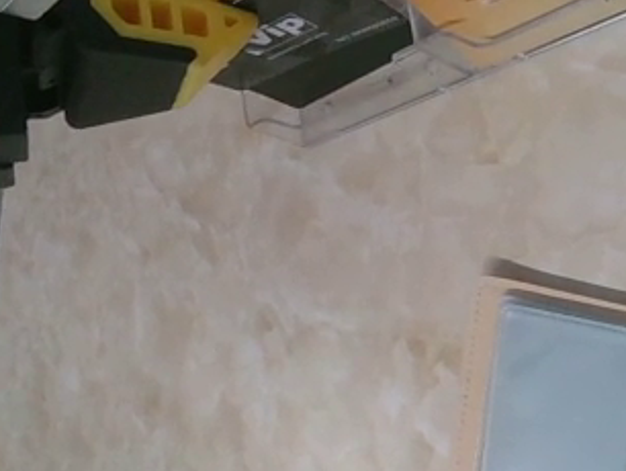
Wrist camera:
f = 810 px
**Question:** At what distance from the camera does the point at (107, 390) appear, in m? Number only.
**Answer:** 0.497

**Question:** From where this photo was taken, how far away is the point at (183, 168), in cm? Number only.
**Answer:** 44.1

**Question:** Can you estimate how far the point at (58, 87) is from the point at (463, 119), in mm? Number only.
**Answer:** 138

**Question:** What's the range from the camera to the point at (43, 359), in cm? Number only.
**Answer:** 57.4

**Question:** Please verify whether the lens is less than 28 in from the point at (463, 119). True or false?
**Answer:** True.

